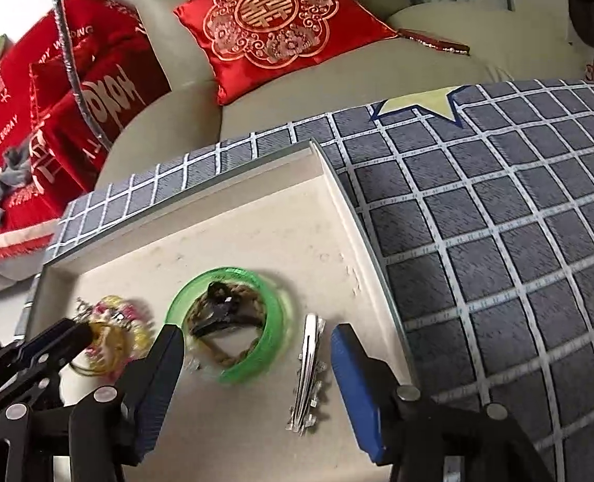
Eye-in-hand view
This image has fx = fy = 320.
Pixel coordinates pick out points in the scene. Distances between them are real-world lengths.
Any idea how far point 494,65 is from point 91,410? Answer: They're about 61.6 centimeters apart.
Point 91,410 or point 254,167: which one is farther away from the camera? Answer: The farther one is point 254,167.
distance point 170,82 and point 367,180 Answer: 87.1 centimeters or so.
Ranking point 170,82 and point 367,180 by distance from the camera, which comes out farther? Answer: I think point 170,82.
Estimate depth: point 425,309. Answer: Somewhere near 16.5 centimeters.
